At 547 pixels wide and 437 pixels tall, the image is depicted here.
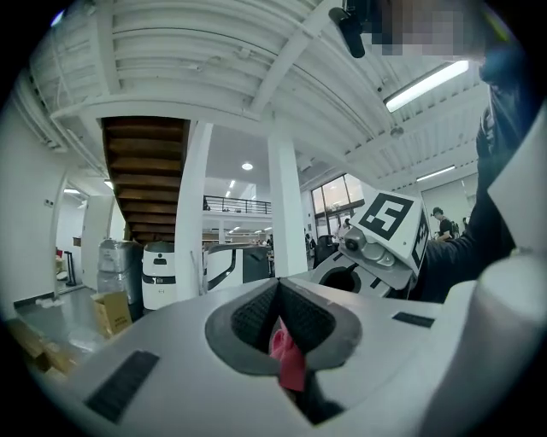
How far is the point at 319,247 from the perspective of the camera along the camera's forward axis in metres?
2.005

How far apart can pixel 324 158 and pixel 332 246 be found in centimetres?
150.0

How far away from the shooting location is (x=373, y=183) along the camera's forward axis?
292.7cm

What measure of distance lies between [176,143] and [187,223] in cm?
126.3

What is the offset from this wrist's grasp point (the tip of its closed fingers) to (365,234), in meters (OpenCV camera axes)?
(0.097, -0.031, 0.023)

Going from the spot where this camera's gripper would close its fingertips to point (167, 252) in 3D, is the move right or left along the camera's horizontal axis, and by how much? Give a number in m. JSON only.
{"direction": "left", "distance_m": 1.341}

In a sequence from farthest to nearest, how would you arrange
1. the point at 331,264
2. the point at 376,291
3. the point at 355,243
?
the point at 331,264
the point at 355,243
the point at 376,291

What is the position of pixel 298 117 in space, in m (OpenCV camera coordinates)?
(0.299, -1.324, 1.473)

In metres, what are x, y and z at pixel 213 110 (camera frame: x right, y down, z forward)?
(-0.654, -1.093, 1.036)

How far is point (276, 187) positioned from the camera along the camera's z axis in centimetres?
127.9

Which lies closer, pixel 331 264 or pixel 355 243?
pixel 355 243

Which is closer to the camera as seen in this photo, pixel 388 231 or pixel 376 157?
pixel 388 231

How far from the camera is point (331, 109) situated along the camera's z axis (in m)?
1.323

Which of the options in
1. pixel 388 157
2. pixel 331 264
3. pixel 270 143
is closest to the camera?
pixel 331 264

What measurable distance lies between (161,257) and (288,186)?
1.707m

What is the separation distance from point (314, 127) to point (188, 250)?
2189mm

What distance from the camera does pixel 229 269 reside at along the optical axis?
1229 millimetres

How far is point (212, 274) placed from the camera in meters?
1.181

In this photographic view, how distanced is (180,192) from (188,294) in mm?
859

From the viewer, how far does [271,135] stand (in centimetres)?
147.0

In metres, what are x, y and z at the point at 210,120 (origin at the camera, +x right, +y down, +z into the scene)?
(-0.731, -1.059, 1.152)

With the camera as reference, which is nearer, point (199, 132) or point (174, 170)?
point (199, 132)

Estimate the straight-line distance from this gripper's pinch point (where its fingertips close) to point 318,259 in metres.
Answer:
2.107

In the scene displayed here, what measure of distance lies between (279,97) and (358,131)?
136.1 cm

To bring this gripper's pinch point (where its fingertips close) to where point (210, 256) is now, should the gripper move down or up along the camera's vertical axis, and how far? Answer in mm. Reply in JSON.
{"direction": "down", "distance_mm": 381}

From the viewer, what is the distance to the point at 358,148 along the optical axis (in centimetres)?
198.9

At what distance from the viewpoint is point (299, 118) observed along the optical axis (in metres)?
1.491
